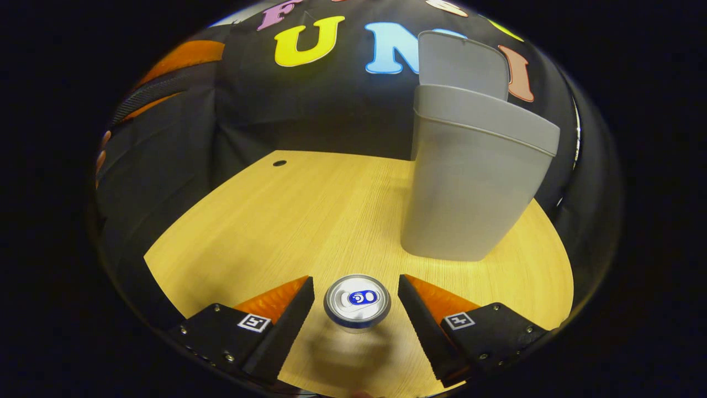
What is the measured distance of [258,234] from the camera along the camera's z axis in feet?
1.00

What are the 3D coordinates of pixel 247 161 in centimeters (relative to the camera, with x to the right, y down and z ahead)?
(-54.8, -24.6, 73.4)

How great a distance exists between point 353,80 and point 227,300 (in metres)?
0.71

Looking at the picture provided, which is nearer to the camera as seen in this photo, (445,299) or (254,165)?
(445,299)

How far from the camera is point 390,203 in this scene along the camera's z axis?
1.267 feet

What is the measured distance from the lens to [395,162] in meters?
0.57

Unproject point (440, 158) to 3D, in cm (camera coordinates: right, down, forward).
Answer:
(9.0, -5.6, 16.7)

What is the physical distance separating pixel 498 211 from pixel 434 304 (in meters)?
0.17

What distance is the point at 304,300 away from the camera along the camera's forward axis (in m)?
0.11

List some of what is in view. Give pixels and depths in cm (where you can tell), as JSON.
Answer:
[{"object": "bin", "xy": [470, 183], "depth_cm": 16.6}, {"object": "can", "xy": [358, 301]}, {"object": "table", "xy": [265, 221], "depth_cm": 33.6}]

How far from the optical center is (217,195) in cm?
41.5

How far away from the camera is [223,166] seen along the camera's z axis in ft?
2.35

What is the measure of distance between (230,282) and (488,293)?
0.42 m

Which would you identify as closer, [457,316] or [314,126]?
[457,316]

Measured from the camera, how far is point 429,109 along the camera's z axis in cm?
14.4

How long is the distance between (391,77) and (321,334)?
0.69 meters

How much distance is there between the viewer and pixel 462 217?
19.8 cm

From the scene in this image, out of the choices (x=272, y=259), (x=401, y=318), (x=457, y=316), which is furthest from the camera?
(x=272, y=259)
